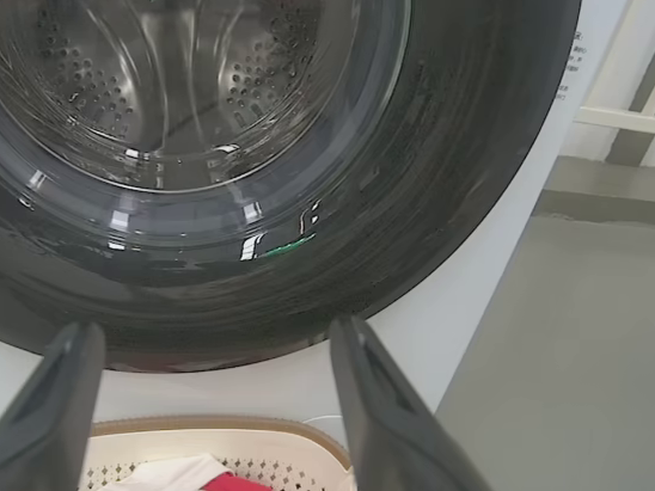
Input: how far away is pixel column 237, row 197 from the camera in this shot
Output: 452 millimetres.
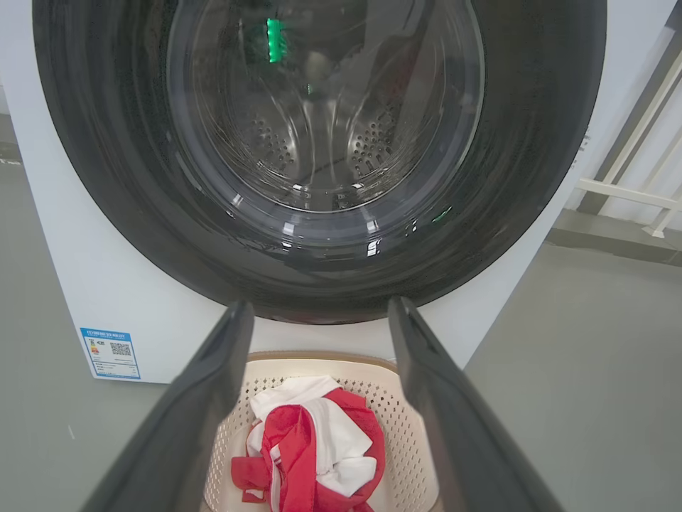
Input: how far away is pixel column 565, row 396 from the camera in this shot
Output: 750 millimetres.
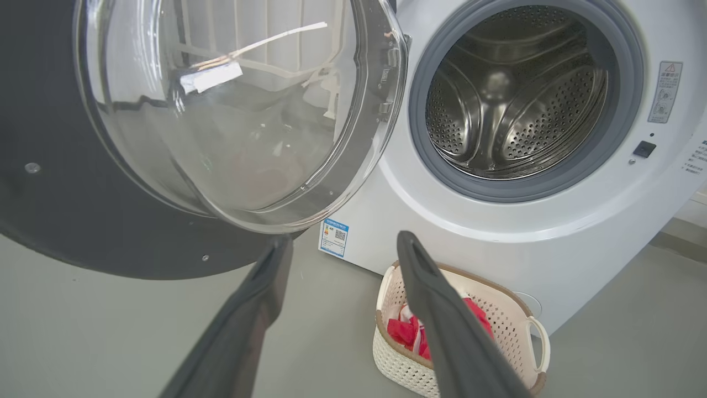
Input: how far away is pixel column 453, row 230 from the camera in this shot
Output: 569 millimetres.
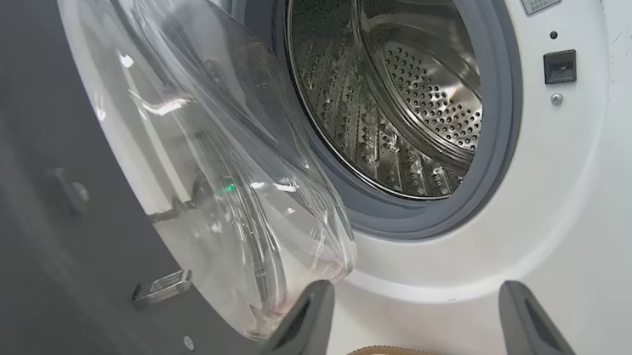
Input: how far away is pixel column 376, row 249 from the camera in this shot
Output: 522 millimetres.
